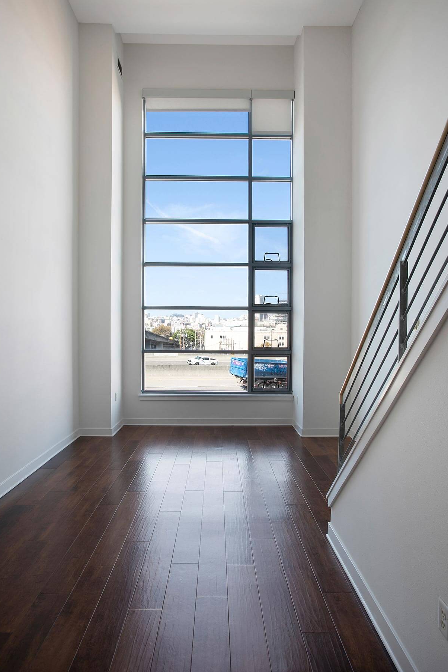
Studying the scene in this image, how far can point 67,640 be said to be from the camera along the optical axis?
1812mm

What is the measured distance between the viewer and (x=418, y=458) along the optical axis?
5.44 ft

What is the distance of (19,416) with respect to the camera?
364cm

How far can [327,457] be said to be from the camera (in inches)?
172

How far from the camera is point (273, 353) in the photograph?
19.4 feet

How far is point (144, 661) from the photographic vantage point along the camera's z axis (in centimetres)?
170

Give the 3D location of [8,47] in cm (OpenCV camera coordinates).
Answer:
(-168, -226, 342)

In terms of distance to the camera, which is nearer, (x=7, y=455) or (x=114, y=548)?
(x=114, y=548)

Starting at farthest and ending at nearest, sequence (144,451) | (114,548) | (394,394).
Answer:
1. (144,451)
2. (114,548)
3. (394,394)

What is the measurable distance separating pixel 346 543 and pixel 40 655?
159 centimetres

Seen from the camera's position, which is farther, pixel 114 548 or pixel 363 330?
pixel 363 330

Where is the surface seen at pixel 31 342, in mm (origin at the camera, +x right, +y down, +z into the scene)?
(-1705, 60, 3841)

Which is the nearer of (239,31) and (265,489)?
(265,489)

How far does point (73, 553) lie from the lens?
2.51 m

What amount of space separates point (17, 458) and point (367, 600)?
2866 mm

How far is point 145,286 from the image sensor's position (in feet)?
19.3

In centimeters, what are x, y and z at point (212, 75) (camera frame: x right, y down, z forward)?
(-15, -338, 571)

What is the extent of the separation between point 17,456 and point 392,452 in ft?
9.93

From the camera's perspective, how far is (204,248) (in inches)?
233

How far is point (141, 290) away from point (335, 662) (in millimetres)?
4756

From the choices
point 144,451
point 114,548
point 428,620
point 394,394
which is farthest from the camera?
point 144,451

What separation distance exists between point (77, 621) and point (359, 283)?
4.24 meters

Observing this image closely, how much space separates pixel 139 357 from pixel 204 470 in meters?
2.21
